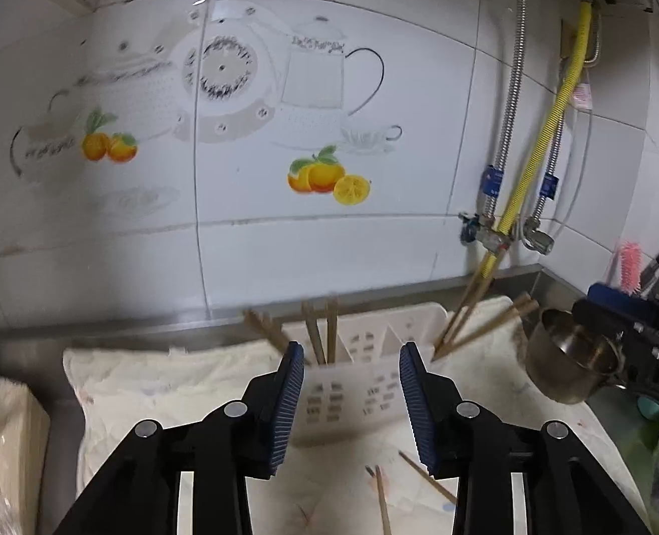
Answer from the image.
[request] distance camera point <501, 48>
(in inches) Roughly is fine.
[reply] 12 in.
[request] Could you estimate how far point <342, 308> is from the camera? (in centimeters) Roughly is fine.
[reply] 40 cm.
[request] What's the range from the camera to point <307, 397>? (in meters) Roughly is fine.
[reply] 0.28 m.
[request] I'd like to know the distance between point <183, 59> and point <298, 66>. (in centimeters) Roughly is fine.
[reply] 12 cm.
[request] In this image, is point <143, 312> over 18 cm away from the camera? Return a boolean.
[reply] True
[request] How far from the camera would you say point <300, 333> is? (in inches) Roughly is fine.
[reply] 12 in.
